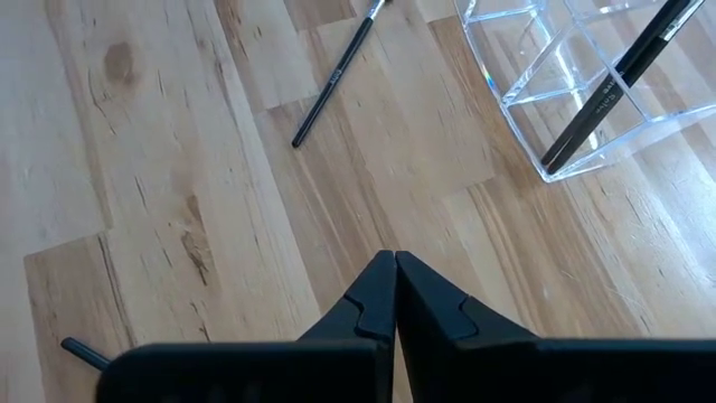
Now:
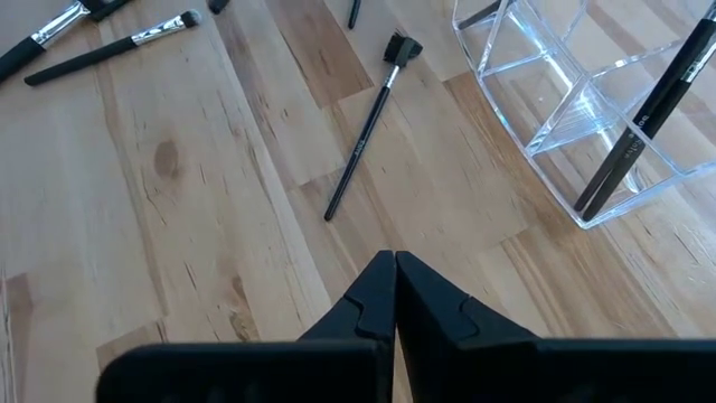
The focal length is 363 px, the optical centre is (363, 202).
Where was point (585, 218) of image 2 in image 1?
[549, 172]
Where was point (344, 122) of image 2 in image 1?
[321, 49]
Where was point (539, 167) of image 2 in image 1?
[513, 118]
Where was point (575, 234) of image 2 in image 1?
[538, 186]
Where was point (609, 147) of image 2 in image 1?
[579, 106]
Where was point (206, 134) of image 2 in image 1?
[167, 42]
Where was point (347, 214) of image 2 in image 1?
[316, 143]
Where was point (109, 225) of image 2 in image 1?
[45, 127]
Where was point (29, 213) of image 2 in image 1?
out of view
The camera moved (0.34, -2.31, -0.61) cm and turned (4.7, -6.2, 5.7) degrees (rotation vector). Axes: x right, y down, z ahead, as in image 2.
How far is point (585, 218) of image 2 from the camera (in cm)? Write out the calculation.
In image 1: (549, 172)
Lens distortion: small
With the camera's turn undone = (549, 172) rotated by (-4.7, 6.2, -5.7) degrees = (598, 179)
Parallax in y = 179 - 218 = -39 px
Pixels from centre = 179 - 202 = -23 px
Depth = (focal length * move down - pixels from centre * move ahead) / parallax = (363 * (-2.31) - (-23) * (-0.61)) / (-39) = (-838.53 - 14.03) / (-39) = -852.56 / (-39) = 21.9 cm
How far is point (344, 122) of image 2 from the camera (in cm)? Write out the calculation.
In image 1: (321, 49)
Lens distortion: small
With the camera's turn undone = (321, 49) rotated by (-4.7, 6.2, -5.7) degrees = (348, 87)
Parallax in y = 87 - 122 = -35 px
Pixels from centre = 87 - 202 = -115 px
Depth = (focal length * move down - pixels from centre * move ahead) / parallax = (363 * (-2.31) - (-115) * (-0.61)) / (-35) = (-838.53 - 70.15) / (-35) = -908.68 / (-35) = 26.0 cm
